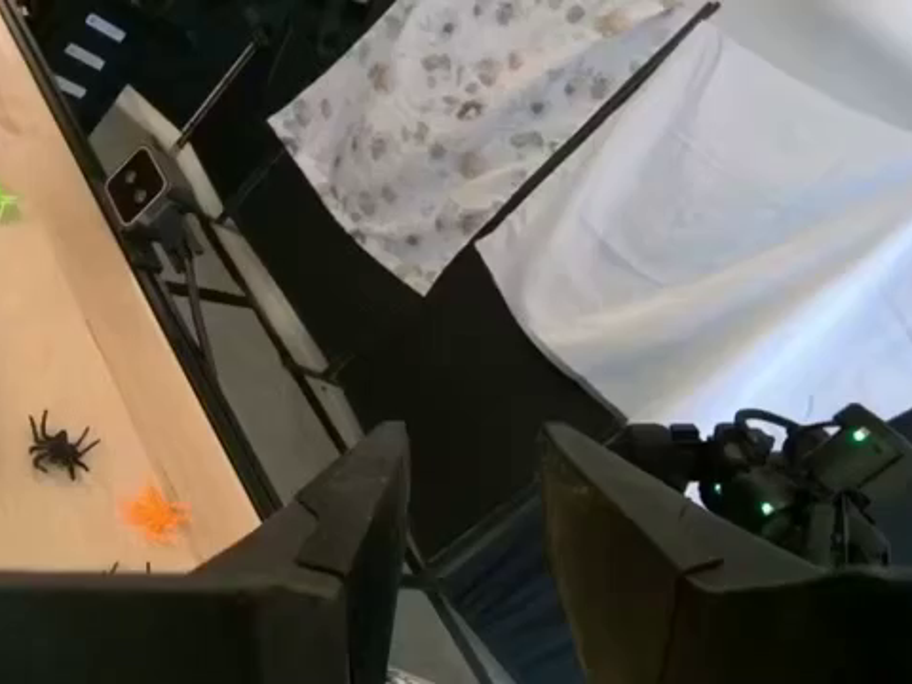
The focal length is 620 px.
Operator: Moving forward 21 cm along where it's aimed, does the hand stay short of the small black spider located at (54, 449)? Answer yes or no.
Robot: No.
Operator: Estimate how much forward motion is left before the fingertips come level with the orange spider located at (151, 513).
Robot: ~13.8 cm.
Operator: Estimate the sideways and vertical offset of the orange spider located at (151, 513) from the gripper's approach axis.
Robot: 13.4 cm to the left; 11.1 cm down.
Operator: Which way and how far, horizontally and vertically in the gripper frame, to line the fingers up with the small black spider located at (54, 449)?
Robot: 17.0 cm to the left; 7.6 cm down.
